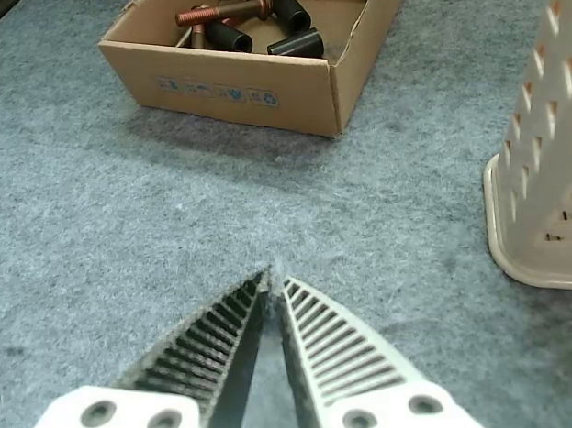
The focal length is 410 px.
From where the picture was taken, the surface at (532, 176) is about 14.4 centimetres away.
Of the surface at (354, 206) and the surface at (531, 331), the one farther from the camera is the surface at (354, 206).
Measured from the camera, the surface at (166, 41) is 29.3 centimetres away.
